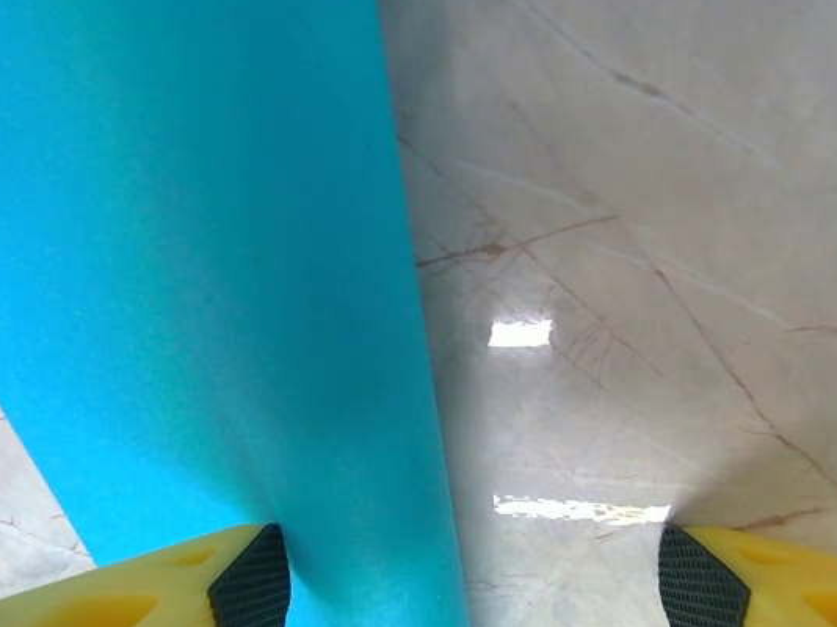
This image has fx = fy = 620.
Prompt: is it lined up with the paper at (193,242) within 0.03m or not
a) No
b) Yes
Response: a)

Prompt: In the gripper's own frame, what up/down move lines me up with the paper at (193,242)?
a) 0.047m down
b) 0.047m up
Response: b)

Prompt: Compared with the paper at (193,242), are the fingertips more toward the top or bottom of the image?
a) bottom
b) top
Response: a)

